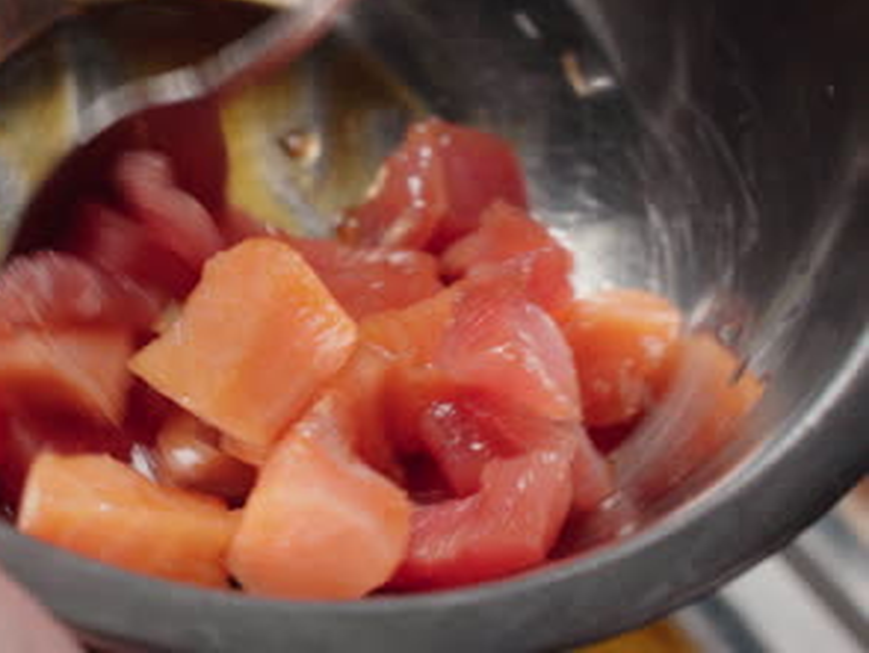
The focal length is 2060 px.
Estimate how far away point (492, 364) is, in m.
0.260
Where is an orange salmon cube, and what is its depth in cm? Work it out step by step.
Location: (249, 344)
Endpoints: (181, 406), (320, 282)
Span in the image = sqrt((320 - 181)**2 + (406 - 282)**2) = 186 px
Real span ~ 2.3 cm
Distance from the camera = focal length * real span / span in the image = 2060 * 2.3 / 186 = 25.5 cm
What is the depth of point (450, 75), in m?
0.333
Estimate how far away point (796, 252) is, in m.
0.278
